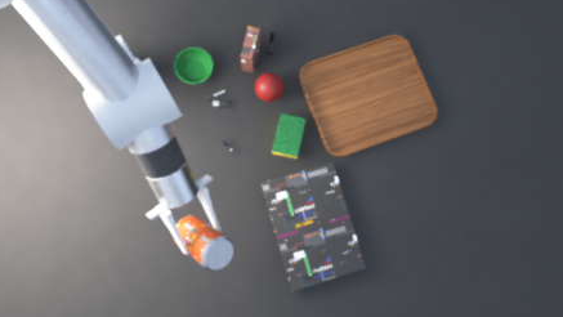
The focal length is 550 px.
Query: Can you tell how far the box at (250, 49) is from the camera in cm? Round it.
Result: 123 cm.
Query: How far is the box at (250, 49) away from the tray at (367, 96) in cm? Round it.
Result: 30 cm.
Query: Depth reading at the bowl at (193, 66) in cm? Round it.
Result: 131 cm.
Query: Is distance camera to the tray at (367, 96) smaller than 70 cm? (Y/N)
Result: N.
